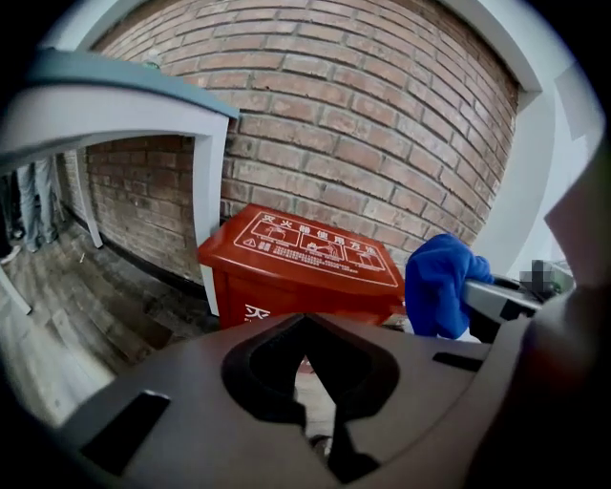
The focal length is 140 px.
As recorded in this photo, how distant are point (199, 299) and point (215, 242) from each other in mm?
611

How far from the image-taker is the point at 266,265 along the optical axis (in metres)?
0.189

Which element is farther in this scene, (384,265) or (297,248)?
(384,265)

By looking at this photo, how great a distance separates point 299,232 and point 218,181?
0.803 feet

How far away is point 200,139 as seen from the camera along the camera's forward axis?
0.225 metres

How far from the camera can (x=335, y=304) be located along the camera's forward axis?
0.205 m

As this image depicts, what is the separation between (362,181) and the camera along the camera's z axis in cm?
33.2

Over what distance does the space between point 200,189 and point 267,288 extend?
0.283 metres

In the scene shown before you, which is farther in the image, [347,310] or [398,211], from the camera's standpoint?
[398,211]

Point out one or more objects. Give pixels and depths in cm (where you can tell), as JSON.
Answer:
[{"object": "cloth", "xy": [438, 282]}, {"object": "box", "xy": [300, 264], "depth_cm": 20.8}]

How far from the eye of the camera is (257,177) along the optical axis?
339 mm

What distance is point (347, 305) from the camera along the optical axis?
0.672ft

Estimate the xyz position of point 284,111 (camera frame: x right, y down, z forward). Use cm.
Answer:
(-4.8, -30.2, 26.1)

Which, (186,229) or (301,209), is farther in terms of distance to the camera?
(186,229)

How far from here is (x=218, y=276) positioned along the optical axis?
20.2 cm

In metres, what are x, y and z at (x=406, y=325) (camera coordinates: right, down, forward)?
(0.553, 0.452, 0.630)

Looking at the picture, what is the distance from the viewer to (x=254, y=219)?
0.898ft

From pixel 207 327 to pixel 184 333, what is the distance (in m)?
0.103
